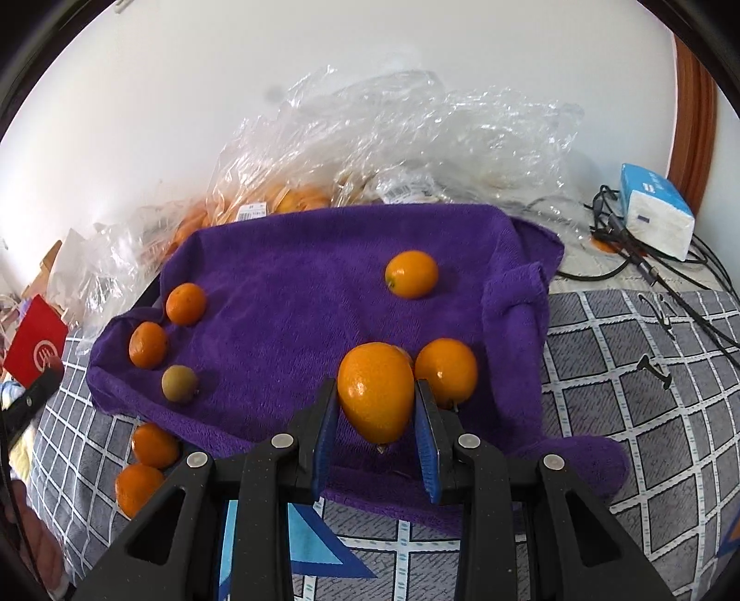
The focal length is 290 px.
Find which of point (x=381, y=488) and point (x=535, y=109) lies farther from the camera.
Farther: point (x=535, y=109)

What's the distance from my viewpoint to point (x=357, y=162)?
That's 28.3 centimeters.

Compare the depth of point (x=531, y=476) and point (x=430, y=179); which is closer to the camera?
Point (x=531, y=476) is closer.

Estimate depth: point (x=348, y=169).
That's 29.0 centimeters.

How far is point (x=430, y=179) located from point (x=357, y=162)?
~9.2 centimeters

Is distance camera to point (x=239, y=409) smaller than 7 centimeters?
No.

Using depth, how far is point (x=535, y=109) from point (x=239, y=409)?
Best guess: 34.5 centimeters.

